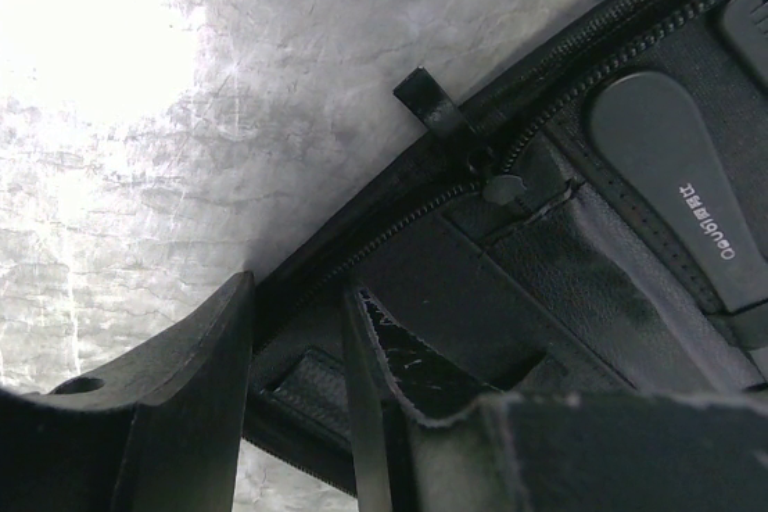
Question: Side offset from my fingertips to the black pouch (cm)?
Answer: 7.2 cm right.

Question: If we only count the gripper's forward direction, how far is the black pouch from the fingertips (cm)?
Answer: Approximately 1.0 cm.

